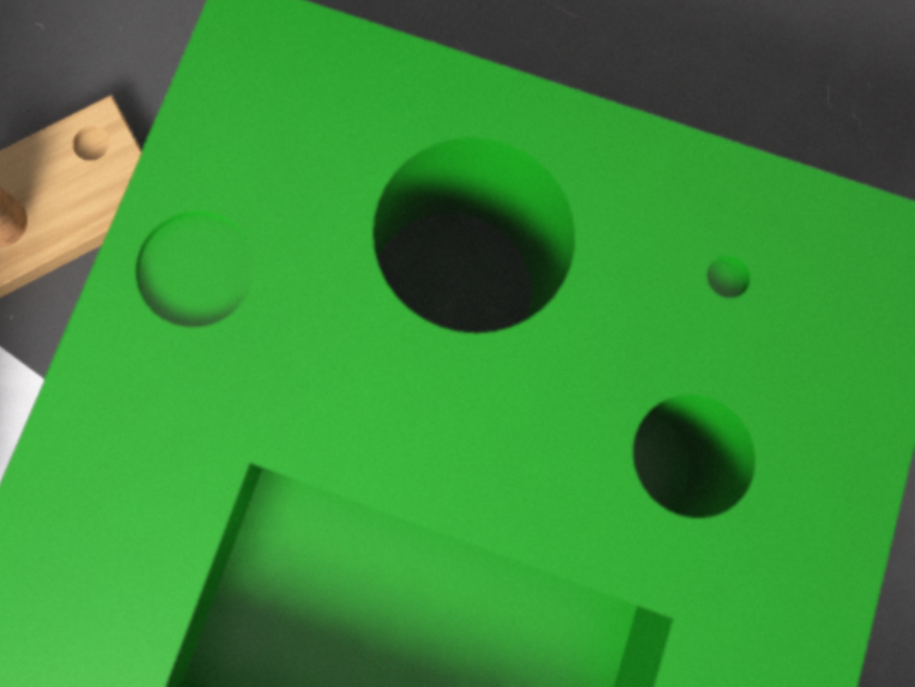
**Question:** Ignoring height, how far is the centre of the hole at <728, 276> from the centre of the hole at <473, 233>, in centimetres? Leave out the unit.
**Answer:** 5.8

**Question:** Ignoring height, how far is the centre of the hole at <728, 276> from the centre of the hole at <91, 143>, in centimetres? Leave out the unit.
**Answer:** 16.9

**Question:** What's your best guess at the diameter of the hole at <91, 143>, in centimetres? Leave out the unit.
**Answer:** 1.1

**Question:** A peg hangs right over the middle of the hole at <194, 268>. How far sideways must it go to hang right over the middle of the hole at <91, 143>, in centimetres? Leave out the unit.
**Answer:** 6.5

